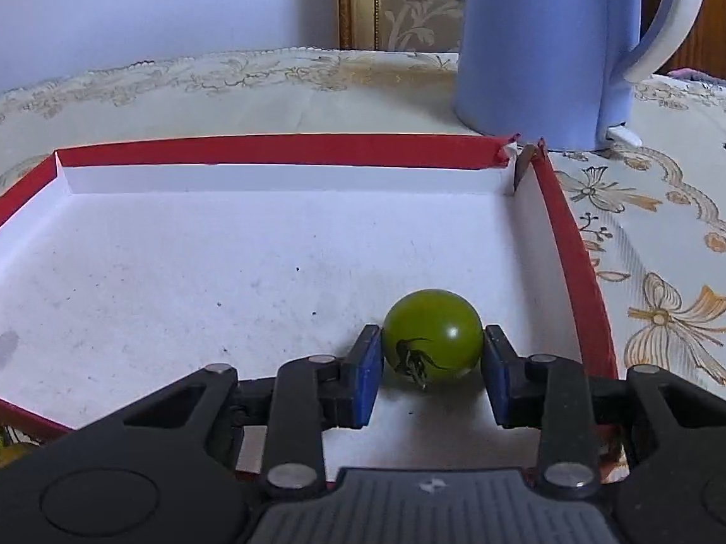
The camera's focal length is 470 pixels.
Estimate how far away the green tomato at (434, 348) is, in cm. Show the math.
Real span ≈ 2.7 cm
Edge pixels: (423, 290), (441, 383)
Span in the image = sqrt((441 - 423)^2 + (383 - 290)^2) = 95 px
Depth = focal length * real span / span in the image = 470 * 2.7 / 95 = 13.4 cm
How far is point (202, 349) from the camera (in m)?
0.16
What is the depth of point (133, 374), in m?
0.15
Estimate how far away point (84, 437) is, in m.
0.05
